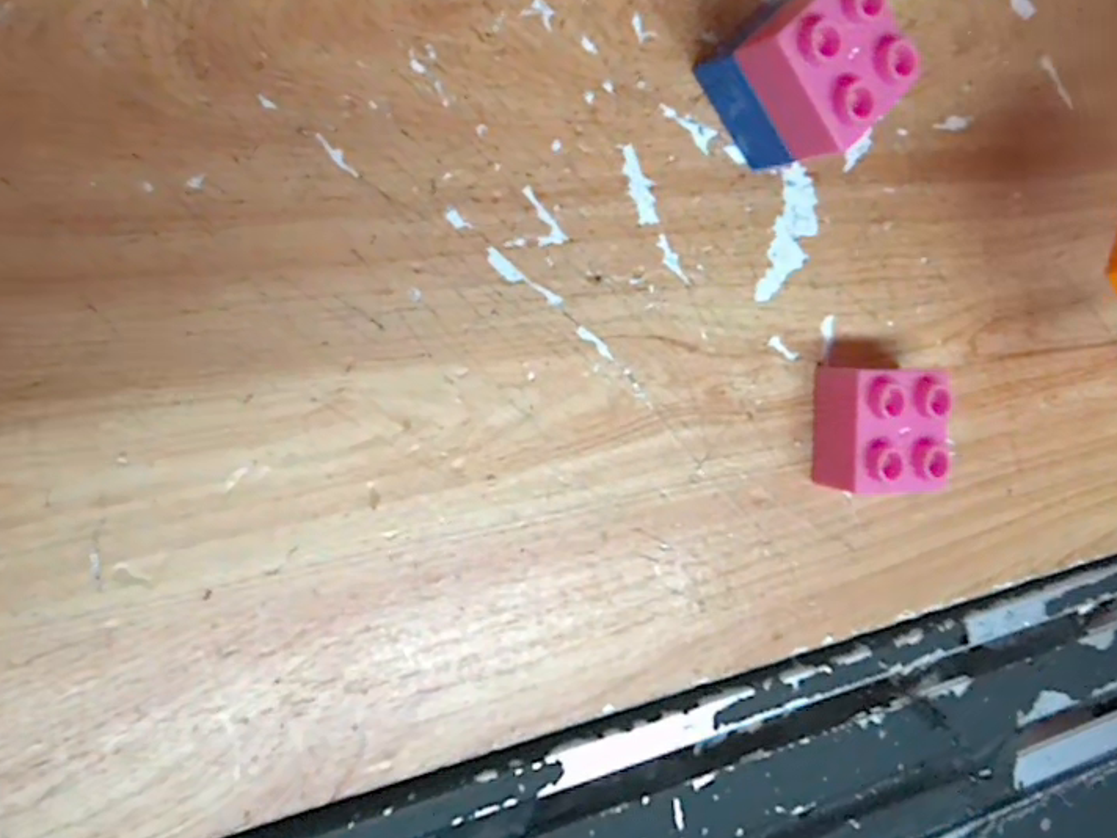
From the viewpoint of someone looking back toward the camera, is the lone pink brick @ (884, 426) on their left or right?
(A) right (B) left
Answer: (B) left
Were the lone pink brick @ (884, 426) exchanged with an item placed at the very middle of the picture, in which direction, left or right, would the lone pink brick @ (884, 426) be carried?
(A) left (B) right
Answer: (A) left
